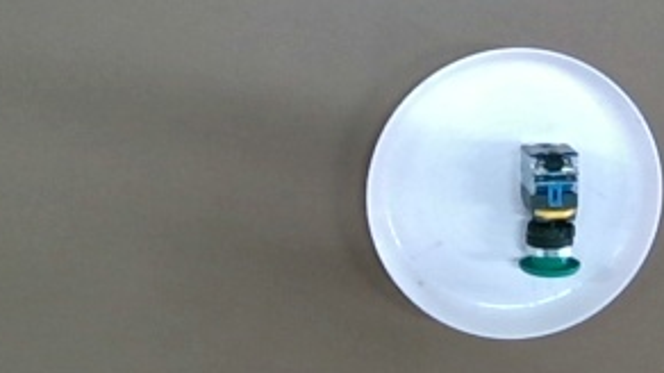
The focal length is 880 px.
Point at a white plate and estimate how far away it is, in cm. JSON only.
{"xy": [444, 212], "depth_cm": 55.5}
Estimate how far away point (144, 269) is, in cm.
55.4
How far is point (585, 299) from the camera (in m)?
0.563
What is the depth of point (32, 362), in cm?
55.7
